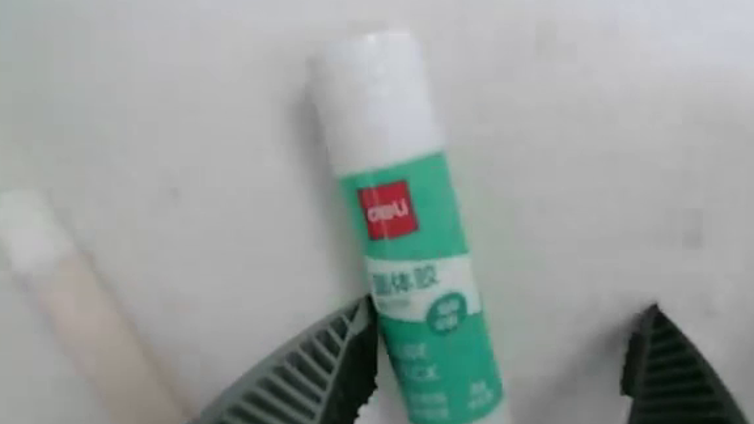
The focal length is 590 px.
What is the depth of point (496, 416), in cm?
13.4
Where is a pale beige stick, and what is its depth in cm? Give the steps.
Location: (68, 313)
Edge pixels: (55, 335), (113, 294)
Size in the image = √((113 - 55)² + (335 - 294)²) = 71 px
Actual size ≈ 1.7 cm
Distance = focal length × actual size / size in the image = 590 × 1.7 / 71 = 14.1 cm
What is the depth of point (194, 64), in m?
0.134
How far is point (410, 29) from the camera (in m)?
0.131
